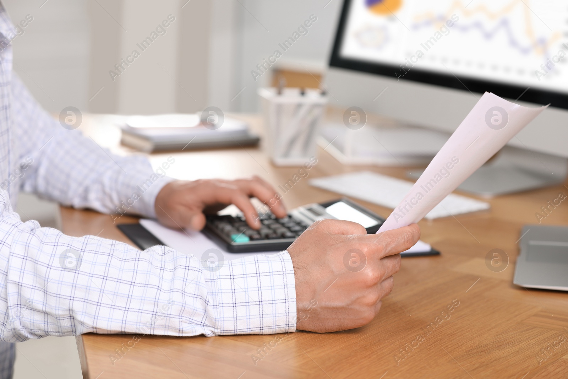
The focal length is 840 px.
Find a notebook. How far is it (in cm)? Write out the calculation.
Location: (183, 133)
Opposite edges: (123, 131), (258, 136)
Span in the image = √((258 − 123)² + (136 − 131)²) = 135 px
Real span ≈ 21.0 cm
Distance = focal length × real span ÷ span in the image = 840 × 21.0 ÷ 135 = 130.7 cm
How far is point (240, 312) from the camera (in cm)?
72.9
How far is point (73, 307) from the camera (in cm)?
71.4
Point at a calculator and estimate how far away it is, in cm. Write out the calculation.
Location: (283, 227)
Opposite edges: (208, 236), (383, 218)
Span in the image = √((383 − 208)² + (236 − 218)²) = 176 px
Real span ≈ 18.7 cm
Distance = focal length × real span ÷ span in the image = 840 × 18.7 ÷ 176 = 89.2 cm
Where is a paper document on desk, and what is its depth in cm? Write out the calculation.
Location: (462, 155)
Opposite edges: (377, 232), (515, 104)
Span in the image = √((515 − 377)² + (232 − 104)²) = 188 px
Real span ≈ 16.0 cm
Distance = focal length × real span ÷ span in the image = 840 × 16.0 ÷ 188 = 71.5 cm
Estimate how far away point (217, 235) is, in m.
0.88
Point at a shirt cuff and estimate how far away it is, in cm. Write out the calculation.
Location: (254, 295)
Opposite edges: (213, 302), (295, 286)
Span in the image = √((295 − 213)² + (302 − 286)²) = 84 px
Real span ≈ 7.3 cm
Distance = focal length × real span ÷ span in the image = 840 × 7.3 ÷ 84 = 73.0 cm
